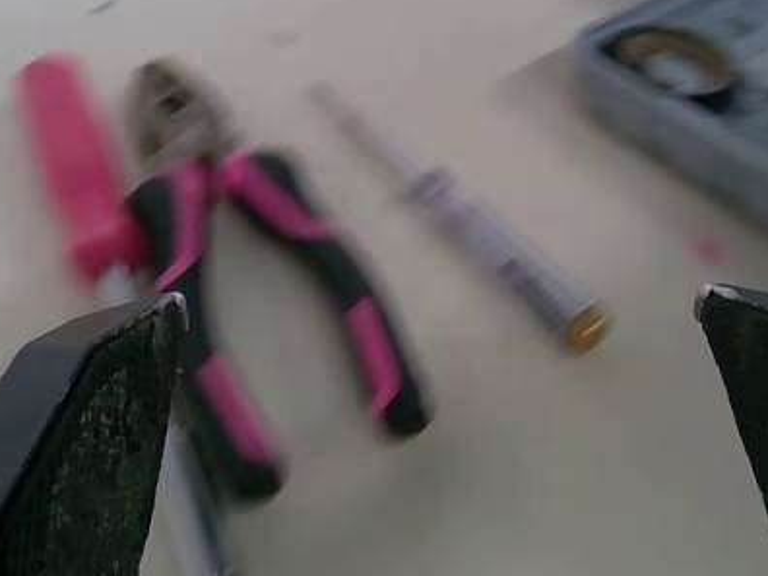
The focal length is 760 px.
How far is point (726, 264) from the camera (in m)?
0.24
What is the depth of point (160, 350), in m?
0.09
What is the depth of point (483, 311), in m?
0.22
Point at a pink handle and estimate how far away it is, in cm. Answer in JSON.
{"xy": [64, 127], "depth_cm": 24.6}
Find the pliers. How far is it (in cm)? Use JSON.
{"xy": [192, 152], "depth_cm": 23.6}
